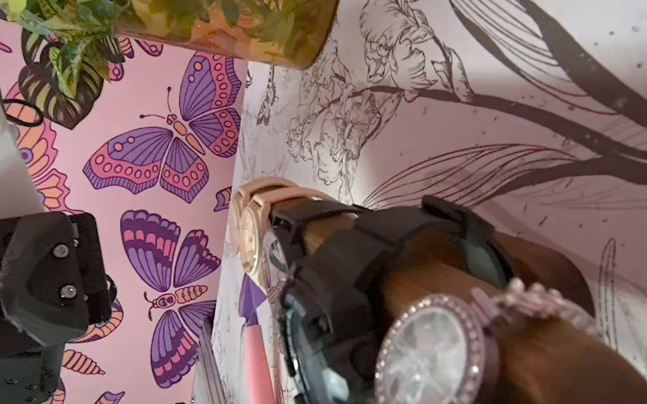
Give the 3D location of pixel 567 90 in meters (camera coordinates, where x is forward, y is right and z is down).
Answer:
(0.167, 0.097, -0.041)

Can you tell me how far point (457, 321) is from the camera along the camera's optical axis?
87 mm

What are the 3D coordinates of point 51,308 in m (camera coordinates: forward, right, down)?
(0.244, -0.136, 0.051)

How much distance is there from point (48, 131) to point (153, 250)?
0.746 feet

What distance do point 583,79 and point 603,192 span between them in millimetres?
42

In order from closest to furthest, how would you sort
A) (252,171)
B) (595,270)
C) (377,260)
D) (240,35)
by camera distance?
1. (377,260)
2. (595,270)
3. (240,35)
4. (252,171)

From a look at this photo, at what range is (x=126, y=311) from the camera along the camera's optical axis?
815 mm

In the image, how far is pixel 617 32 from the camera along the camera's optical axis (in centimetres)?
15.0

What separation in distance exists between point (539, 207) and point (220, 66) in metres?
0.68

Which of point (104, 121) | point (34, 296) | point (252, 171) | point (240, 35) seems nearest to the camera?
point (34, 296)

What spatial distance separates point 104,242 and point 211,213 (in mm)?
169

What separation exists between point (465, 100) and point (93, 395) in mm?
853

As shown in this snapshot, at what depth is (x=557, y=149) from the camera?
0.17 metres

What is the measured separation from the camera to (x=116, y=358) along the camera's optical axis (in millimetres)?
831

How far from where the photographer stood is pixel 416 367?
3.55 inches

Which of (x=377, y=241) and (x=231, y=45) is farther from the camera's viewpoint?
(x=231, y=45)

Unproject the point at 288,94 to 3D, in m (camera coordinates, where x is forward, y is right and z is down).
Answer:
(0.501, -0.035, -0.109)

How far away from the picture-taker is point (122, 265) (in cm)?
79.3

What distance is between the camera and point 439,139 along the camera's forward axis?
242 millimetres

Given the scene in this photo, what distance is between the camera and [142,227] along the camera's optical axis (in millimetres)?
789

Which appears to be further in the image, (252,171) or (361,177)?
(252,171)

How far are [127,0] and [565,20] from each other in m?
0.31

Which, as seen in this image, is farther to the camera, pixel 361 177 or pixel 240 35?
pixel 240 35
